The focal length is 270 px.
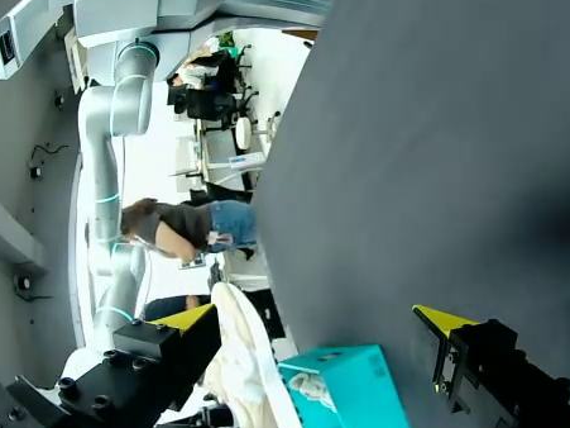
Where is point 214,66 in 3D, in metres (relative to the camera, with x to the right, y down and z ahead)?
(-1.068, -2.089, 3.332)

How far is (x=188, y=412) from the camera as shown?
7.390 feet

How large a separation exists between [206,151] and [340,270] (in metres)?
3.235

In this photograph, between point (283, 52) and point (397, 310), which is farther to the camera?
point (283, 52)

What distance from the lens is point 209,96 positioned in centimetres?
328.6

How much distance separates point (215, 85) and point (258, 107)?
0.791 m

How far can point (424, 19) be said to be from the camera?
267 millimetres

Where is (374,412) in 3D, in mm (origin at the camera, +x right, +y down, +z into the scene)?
(164, 394, 400)

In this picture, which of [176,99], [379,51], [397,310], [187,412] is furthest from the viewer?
[176,99]

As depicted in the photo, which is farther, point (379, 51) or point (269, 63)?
point (269, 63)

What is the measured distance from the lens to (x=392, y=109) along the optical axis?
37.0 centimetres

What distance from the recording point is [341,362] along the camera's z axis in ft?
1.475

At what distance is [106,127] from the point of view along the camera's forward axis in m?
0.487

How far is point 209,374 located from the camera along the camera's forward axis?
0.328m

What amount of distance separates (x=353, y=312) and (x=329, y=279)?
110 millimetres

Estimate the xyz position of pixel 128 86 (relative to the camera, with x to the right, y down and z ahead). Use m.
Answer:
(-0.370, -0.285, 0.488)

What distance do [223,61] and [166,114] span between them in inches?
53.34

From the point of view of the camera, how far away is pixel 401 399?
41.9cm

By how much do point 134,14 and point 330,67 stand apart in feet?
1.618

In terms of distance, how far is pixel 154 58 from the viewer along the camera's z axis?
23.55 inches

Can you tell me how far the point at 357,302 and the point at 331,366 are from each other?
0.506 feet

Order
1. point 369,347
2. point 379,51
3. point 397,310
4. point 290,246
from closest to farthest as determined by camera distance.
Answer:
point 379,51 < point 397,310 < point 369,347 < point 290,246

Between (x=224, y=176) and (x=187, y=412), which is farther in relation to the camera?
(x=224, y=176)
